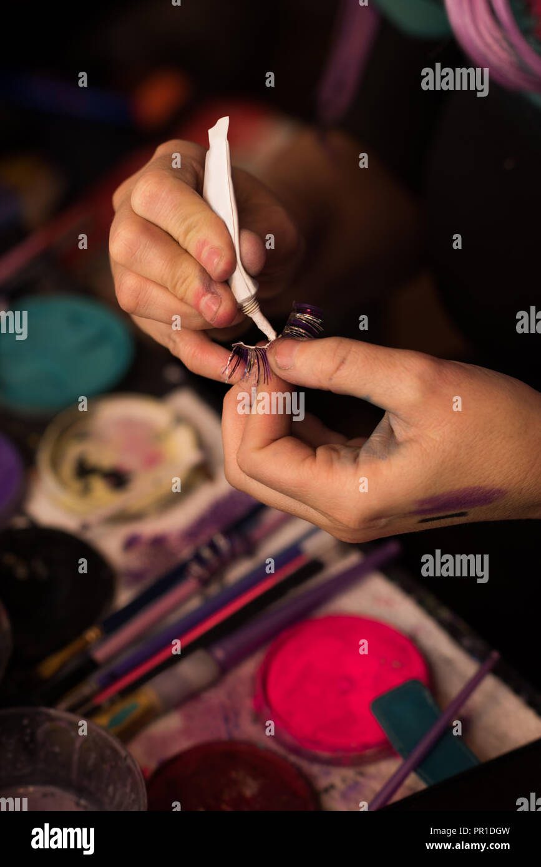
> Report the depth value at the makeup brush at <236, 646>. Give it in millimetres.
Its depth is about 493 millimetres.
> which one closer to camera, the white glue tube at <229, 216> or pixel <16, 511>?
It looks like the white glue tube at <229, 216> is nearer.
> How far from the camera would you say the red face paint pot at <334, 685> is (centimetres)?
The camera is 48.9 centimetres from the red face paint pot at <334, 685>.
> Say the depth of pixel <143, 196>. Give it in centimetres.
44.1 centimetres from the camera.
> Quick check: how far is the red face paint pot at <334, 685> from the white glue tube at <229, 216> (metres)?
I get 0.200 metres.
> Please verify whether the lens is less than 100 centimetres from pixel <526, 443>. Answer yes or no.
Yes
